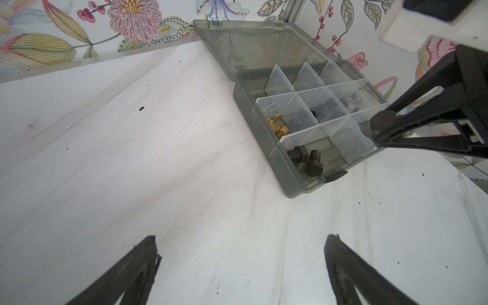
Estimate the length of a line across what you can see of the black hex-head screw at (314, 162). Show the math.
Actual size ~ 4.1 cm
Endpoints: (312, 176), (317, 150)
Size in pixels = sqrt((317 - 312)**2 + (176 - 150)**2) = 26 px
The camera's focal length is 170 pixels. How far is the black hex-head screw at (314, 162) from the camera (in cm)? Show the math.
Depth = focal length * actual size / size in pixels = 170 * 4.1 / 26 = 26.8 cm
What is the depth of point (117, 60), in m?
0.277
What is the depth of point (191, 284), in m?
0.169
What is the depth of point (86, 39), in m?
0.276
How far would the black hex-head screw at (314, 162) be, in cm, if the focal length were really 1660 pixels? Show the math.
Depth = focal length * actual size / size in pixels = 1660 * 4.1 / 26 = 261.8 cm
